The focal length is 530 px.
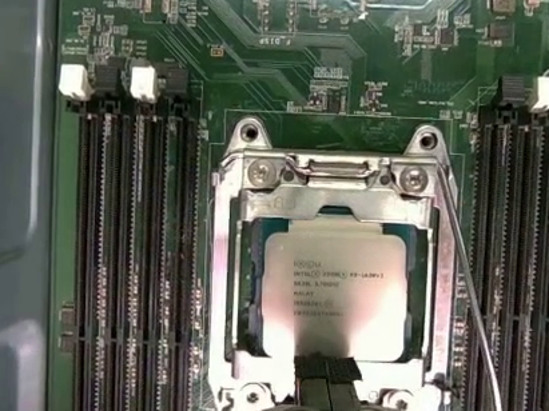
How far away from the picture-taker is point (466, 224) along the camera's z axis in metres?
0.163

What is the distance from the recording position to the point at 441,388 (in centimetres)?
16.8

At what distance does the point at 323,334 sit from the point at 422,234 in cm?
4.3

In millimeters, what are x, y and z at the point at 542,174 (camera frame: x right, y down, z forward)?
(83, -10, 158)

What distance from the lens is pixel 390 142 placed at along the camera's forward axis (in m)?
0.164

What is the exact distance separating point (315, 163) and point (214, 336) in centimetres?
6.4

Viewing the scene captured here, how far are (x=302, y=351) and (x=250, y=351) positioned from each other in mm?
16

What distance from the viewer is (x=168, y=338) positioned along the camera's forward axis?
17.2 centimetres

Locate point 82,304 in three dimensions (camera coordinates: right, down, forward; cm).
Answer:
(-6.1, 3.1, 17.2)

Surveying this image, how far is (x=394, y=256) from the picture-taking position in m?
0.158

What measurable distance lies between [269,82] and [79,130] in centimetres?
6.0

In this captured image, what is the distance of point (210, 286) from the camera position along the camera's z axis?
17.0 cm

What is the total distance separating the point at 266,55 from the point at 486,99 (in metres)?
0.070

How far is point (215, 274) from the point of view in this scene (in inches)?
6.67

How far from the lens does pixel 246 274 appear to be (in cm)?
16.8

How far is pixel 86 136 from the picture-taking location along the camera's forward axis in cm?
16.5

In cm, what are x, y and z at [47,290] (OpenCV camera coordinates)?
(-7.3, 2.7, 17.5)

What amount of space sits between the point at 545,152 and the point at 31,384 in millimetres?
178
